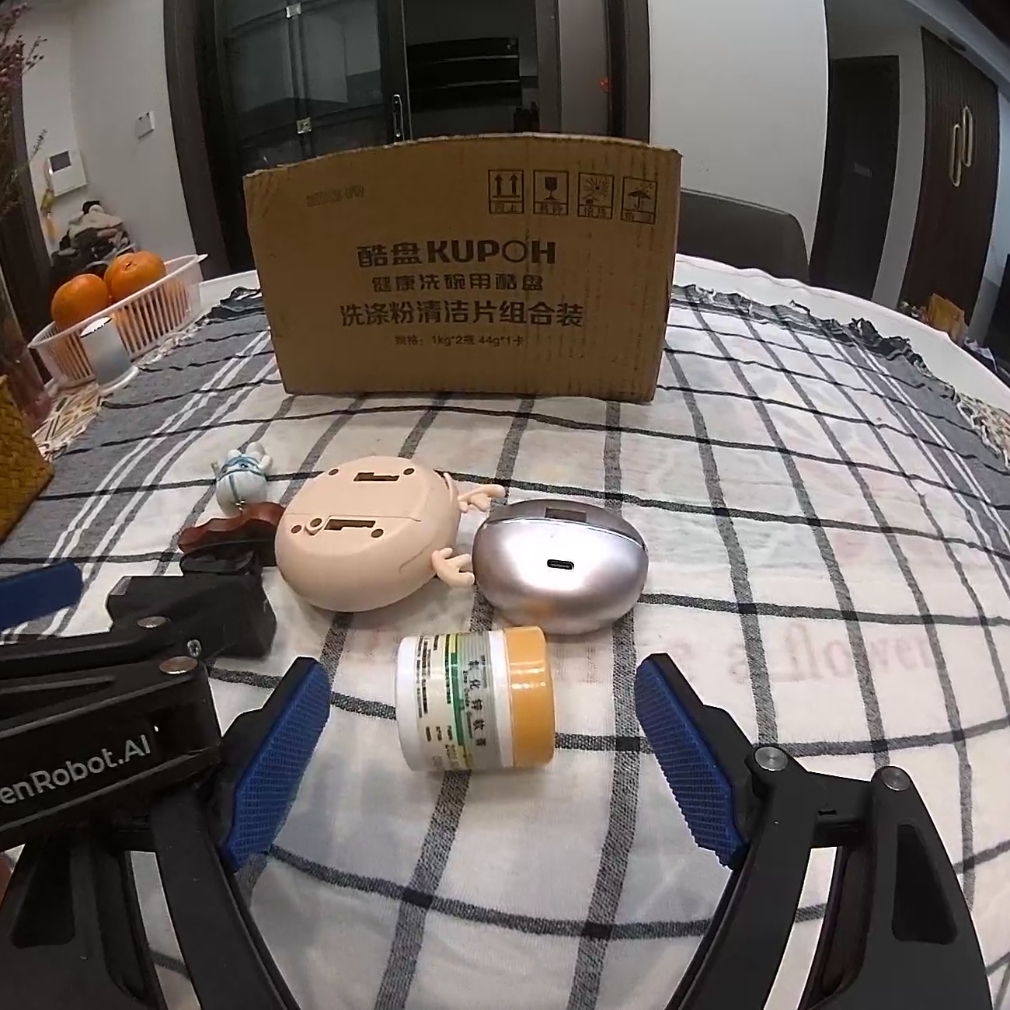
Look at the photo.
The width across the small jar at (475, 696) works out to 3.8 cm.
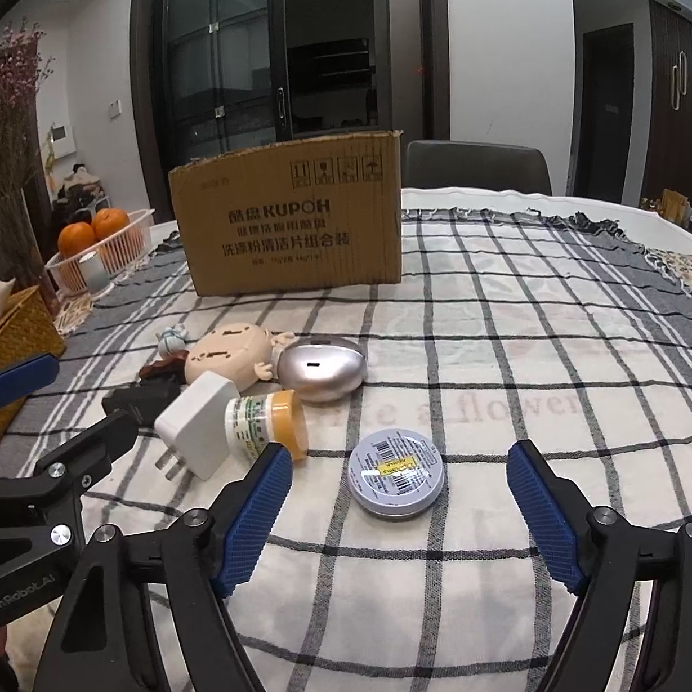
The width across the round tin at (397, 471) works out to 4.8 cm.
